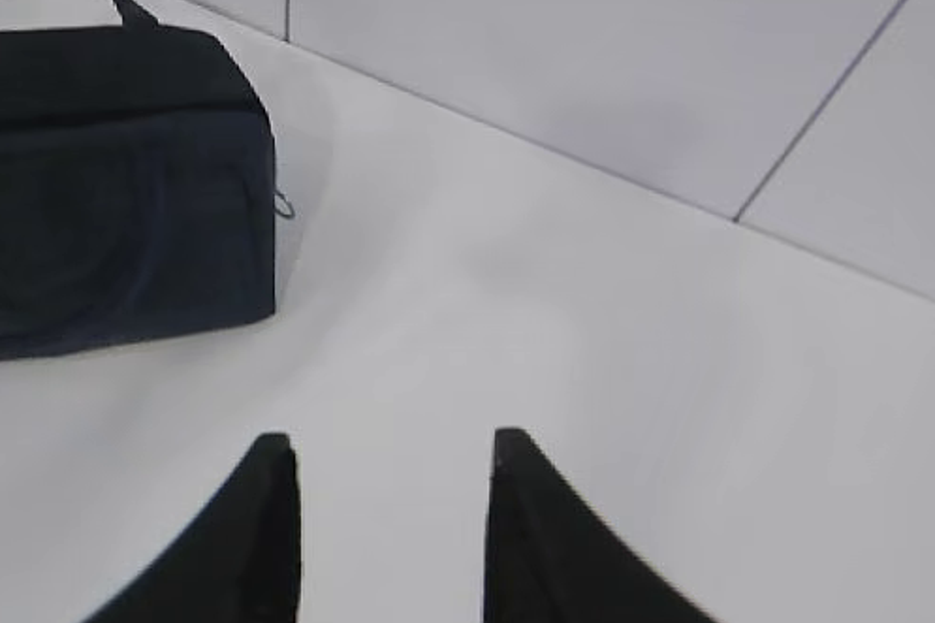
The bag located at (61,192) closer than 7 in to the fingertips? No.
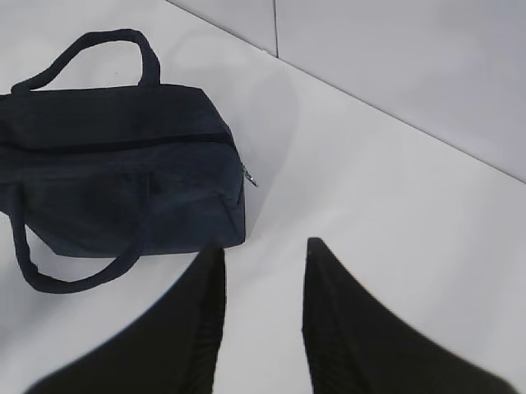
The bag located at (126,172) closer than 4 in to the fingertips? No.
